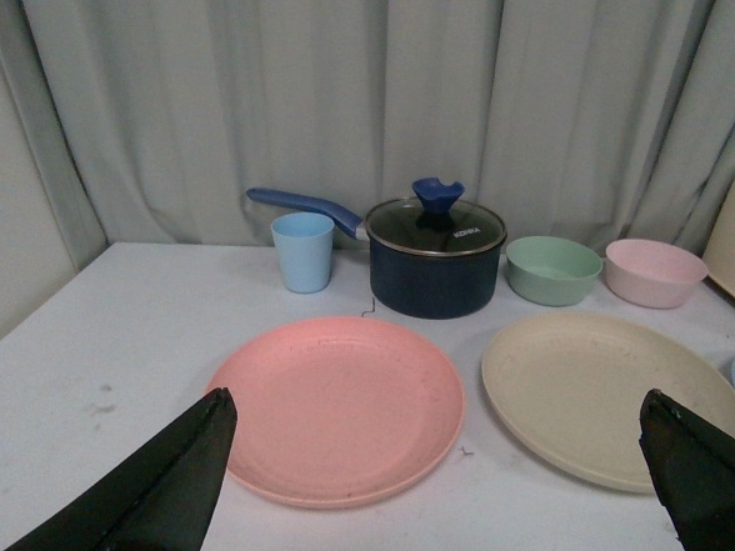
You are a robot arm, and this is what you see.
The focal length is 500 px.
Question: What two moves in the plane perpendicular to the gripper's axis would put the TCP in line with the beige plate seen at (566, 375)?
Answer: right 17.5 centimeters / down 25.2 centimeters

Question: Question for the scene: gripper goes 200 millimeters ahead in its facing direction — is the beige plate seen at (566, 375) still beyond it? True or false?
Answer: true

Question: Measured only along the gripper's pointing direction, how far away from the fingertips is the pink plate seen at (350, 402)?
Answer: approximately 26.7 centimeters

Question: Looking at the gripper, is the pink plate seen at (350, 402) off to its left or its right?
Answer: left

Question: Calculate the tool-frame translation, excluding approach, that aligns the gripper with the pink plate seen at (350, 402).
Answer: left 3.7 centimeters / down 25.0 centimeters

